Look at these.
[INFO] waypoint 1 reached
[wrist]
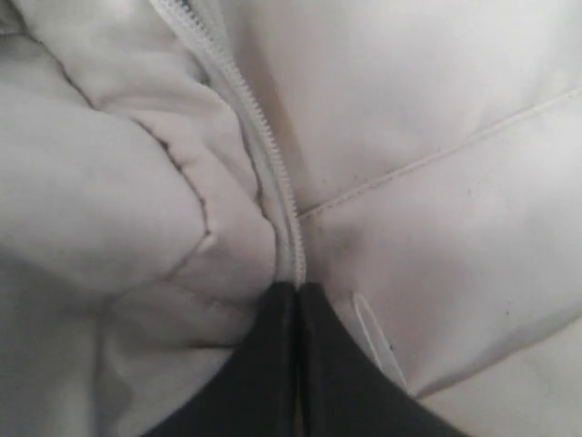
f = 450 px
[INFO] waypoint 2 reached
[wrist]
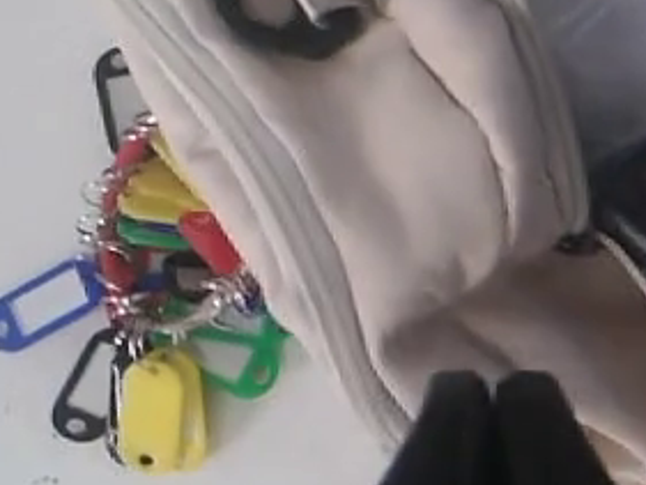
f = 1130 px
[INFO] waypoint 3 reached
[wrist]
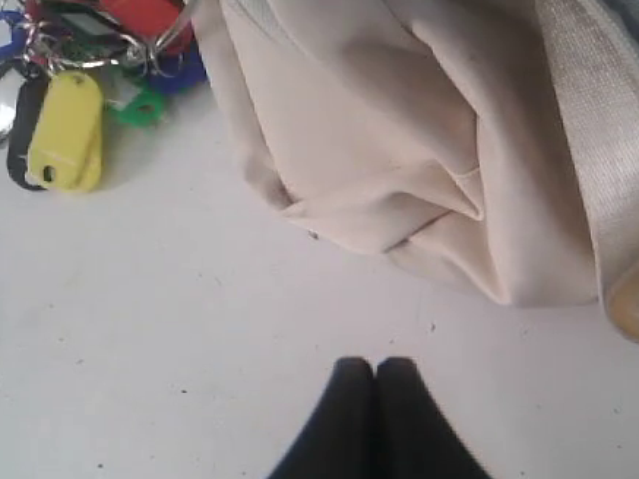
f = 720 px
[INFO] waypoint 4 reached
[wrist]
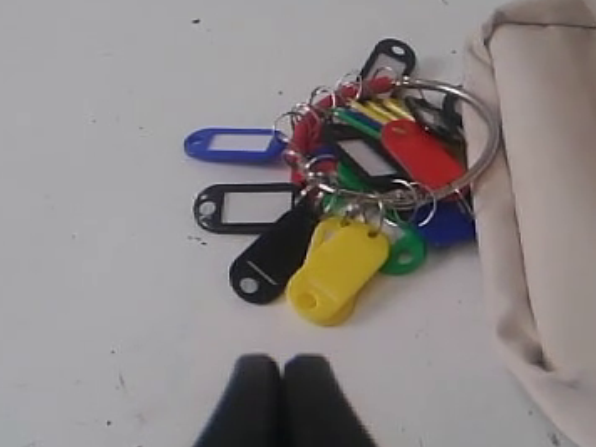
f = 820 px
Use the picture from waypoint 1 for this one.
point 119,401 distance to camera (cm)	10.6
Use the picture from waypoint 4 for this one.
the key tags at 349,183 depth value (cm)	32.0
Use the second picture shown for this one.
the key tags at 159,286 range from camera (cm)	42.4
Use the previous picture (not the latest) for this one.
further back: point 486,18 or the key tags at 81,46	key tags at 81,46
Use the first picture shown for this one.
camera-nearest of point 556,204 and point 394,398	point 394,398
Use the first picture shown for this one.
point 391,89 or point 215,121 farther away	point 391,89
